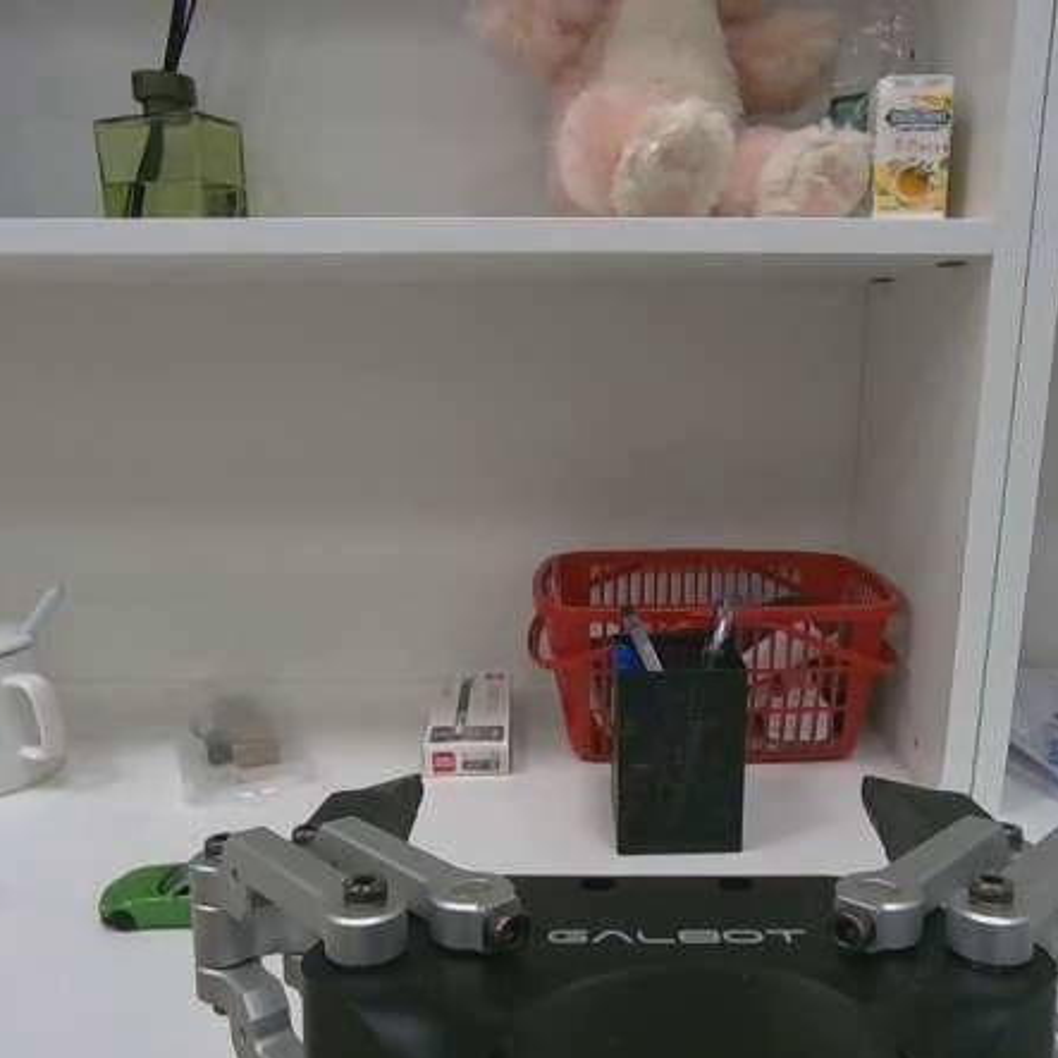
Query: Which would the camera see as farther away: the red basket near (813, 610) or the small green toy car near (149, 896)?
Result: The red basket.
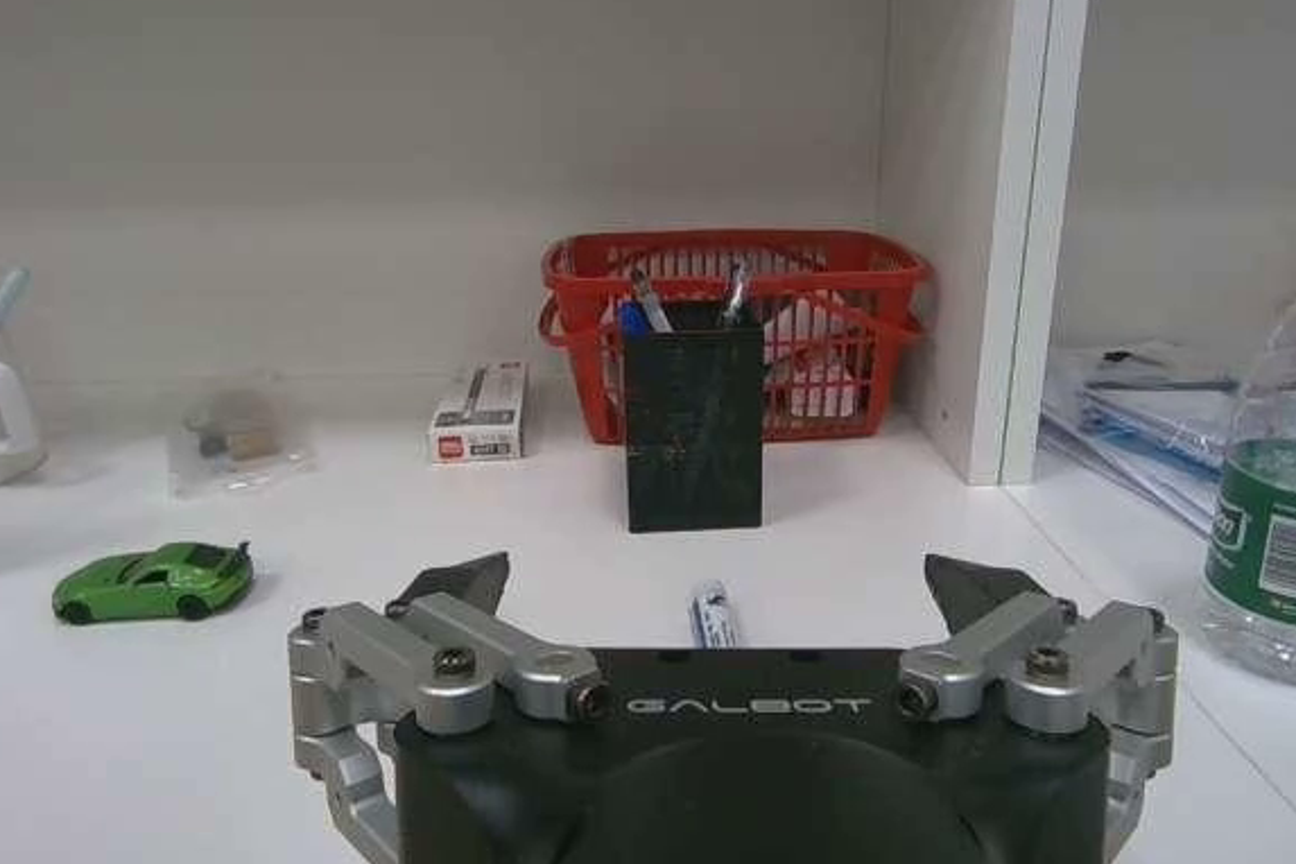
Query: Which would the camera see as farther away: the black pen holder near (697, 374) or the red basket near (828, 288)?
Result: The red basket.
